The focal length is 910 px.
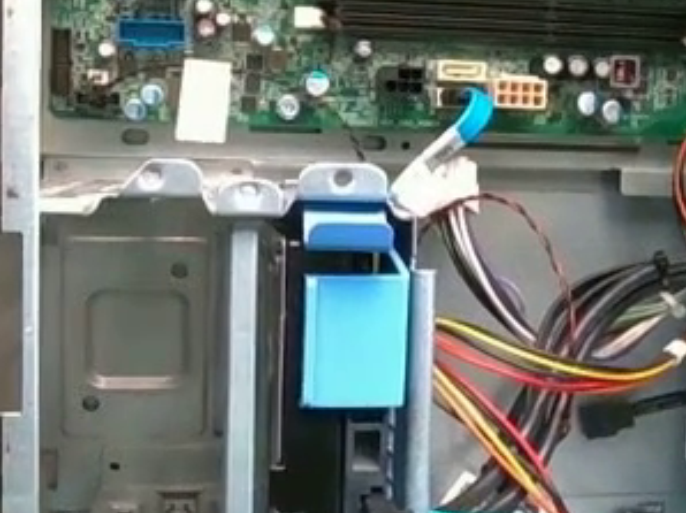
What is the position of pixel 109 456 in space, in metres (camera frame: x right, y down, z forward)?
(-0.083, 0.071, 0.325)

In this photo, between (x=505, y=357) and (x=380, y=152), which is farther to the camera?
(x=380, y=152)

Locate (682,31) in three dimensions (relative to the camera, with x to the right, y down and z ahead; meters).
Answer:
(0.120, -0.080, 0.321)

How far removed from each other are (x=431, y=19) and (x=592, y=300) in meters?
0.108

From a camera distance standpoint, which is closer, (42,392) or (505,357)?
(505,357)

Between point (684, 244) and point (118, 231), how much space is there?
21.2cm

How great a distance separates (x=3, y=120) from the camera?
6.00 inches

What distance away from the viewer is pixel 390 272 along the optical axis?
0.598 ft

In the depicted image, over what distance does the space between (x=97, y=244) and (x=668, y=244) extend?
0.698 ft

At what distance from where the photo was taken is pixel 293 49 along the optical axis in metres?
0.304

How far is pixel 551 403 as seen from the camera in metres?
0.289

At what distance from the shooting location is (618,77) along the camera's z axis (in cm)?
31.9

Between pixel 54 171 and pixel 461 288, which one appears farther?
pixel 461 288

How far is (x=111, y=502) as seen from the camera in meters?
0.315

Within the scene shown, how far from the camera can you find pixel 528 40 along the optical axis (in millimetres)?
314

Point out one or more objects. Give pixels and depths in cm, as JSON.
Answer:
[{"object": "metal drive cage", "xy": [132, 339], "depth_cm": 32.3}, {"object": "disk", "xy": [353, 339], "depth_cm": 17.7}]

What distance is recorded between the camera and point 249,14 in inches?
11.82
